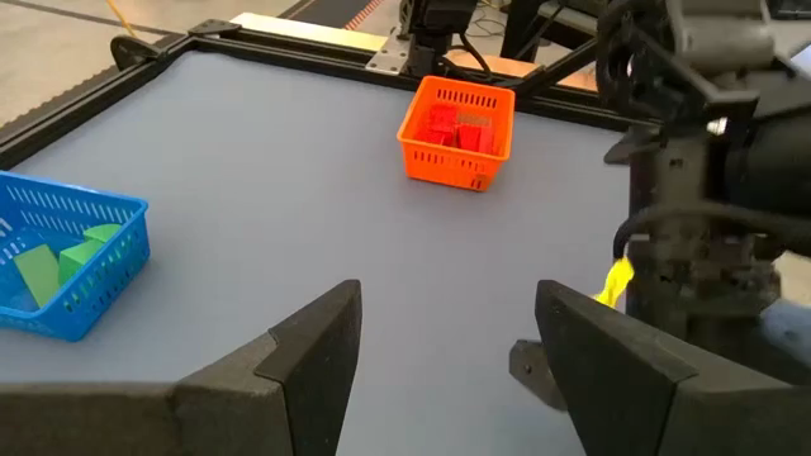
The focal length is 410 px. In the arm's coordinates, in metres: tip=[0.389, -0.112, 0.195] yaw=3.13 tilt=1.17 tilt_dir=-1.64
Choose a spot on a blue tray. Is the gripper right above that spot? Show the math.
Blue tray: pixel (48, 209)
Spot straight below the gripper: below the picture
Offset right in the picture ≈ -0.300 m
Offset up in the picture ≈ 0.202 m
Picture right, in the arm's axes = (cos(yaw), sin(yaw)) = (cos(3.13), sin(3.13)) = (-1.000, 0.012)
Picture up, in the arm's axes = (-sin(yaw), cos(yaw)) = (-0.012, -1.000)
Move = offset right · picture right + offset up · picture up = -0.300 · (-1.000, 0.012) + 0.202 · (-0.012, -1.000) = (0.298, -0.206) m
New position = tip + move = (0.389, -0.112) + (0.298, -0.206) = (0.687, -0.318) m
Length of the move = √(0.298² + (-0.206)²) = 0.362 m
Lined up (within 0.02 m)? 0.362 ≥ 0.02, so no
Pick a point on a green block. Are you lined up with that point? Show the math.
Green block: pixel (74, 257)
Spot straight below the gripper: below the picture
Offset right in the picture ≈ -0.242 m
Offset up in the picture ≈ 0.140 m
Picture right, in the arm's axes = (cos(yaw), sin(yaw)) = (cos(3.13), sin(3.13)) = (-1.000, 0.012)
Picture up, in the arm's axes = (-sin(yaw), cos(yaw)) = (-0.012, -1.000)
Move = offset right · picture right + offset up · picture up = -0.242 · (-1.000, 0.012) + 0.140 · (-0.012, -1.000) = (0.240, -0.143) m
New position = tip + move = (0.389, -0.112) + (0.240, -0.143) = (0.629, -0.255) m
Length of the move = √(0.240² + (-0.143)²) = 0.279 m
Lined up (within 0.02 m)? 0.279 ≥ 0.02, so no
